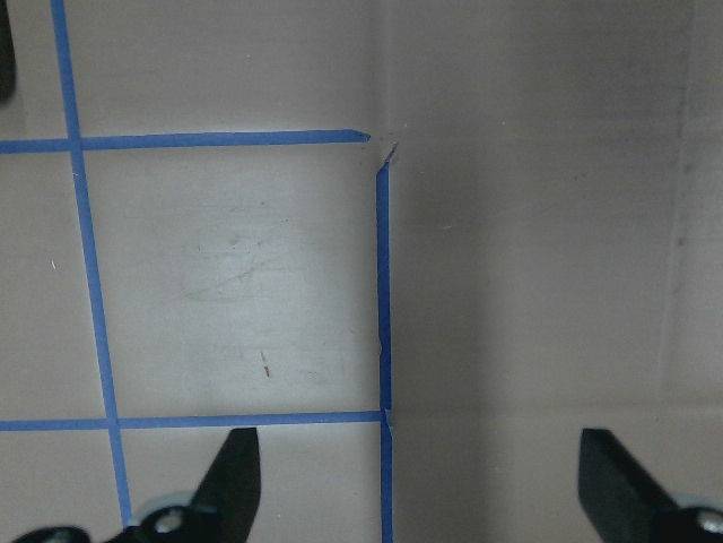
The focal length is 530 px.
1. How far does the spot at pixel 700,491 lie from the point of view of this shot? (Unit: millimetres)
495 mm
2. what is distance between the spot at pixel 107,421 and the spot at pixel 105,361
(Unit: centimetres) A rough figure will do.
6 cm
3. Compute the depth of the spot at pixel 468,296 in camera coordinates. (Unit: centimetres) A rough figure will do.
44 cm
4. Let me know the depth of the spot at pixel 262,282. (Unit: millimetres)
433 mm
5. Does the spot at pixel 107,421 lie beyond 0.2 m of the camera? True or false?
True
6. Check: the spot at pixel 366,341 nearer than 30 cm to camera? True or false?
False
